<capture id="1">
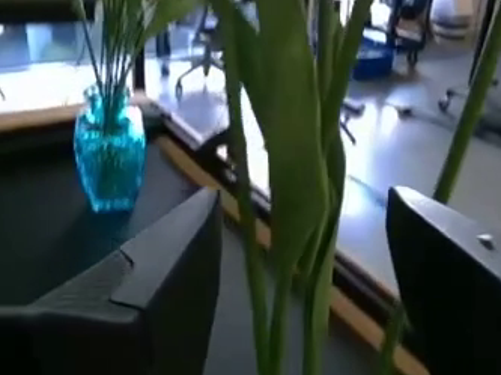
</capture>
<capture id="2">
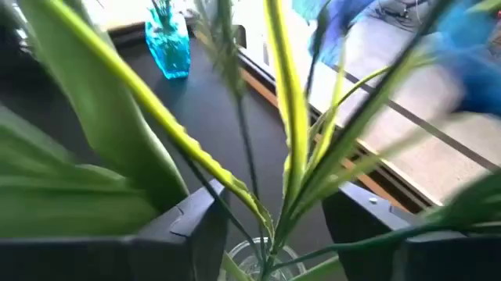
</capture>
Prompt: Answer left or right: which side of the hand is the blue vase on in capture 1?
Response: left

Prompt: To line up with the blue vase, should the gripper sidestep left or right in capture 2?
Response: left

